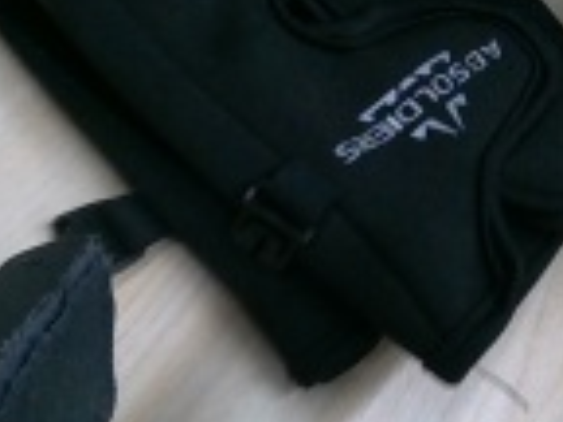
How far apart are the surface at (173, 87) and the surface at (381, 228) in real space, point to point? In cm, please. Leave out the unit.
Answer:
4.7
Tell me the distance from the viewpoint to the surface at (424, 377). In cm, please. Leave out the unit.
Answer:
17.1
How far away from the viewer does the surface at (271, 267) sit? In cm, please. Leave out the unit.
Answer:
15.8
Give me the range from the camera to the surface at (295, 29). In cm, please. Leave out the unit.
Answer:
17.2
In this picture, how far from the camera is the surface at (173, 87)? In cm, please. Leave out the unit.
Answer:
16.2
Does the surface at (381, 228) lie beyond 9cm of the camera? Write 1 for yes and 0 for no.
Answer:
1
